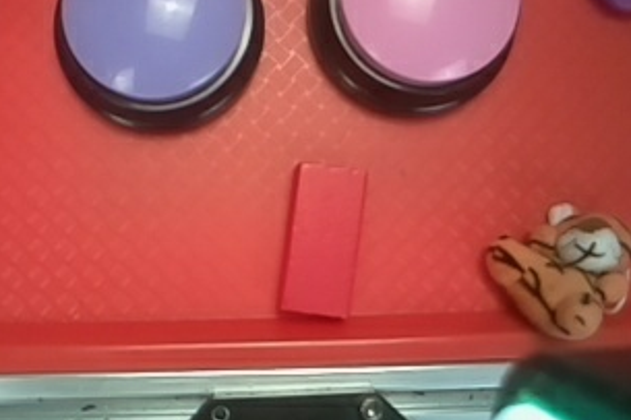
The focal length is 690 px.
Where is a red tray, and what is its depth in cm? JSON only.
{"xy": [29, 274], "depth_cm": 28.7}
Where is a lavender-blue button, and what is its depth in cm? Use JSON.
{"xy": [160, 13], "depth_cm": 25.8}
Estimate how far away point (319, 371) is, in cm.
28.1
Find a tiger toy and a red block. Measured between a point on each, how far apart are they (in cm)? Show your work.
Tiger toy: at (567, 270), depth ≈ 27.0 cm
Red block: at (325, 238), depth ≈ 27.9 cm
Gap across the image ≈ 9.7 cm
Depth gap = 27.9 - 27.0 = 0.9 cm
Straight-line distance = √(gap across the image² + depth gap²) = √(9.7² + 0.9²) = 9.7 cm
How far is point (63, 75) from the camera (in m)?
0.291
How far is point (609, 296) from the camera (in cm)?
26.4
